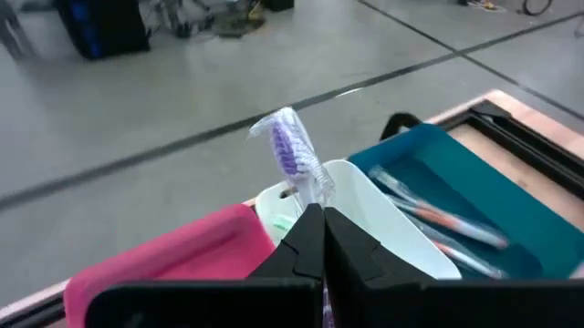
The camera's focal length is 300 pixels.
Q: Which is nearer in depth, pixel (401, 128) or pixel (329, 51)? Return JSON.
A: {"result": "pixel (401, 128)"}
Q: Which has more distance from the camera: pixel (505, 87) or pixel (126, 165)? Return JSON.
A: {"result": "pixel (505, 87)"}
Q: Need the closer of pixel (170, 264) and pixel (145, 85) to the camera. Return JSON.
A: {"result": "pixel (170, 264)"}
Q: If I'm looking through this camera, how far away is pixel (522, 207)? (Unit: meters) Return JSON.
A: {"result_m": 0.39}
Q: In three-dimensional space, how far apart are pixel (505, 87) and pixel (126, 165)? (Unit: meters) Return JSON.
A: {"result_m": 2.74}
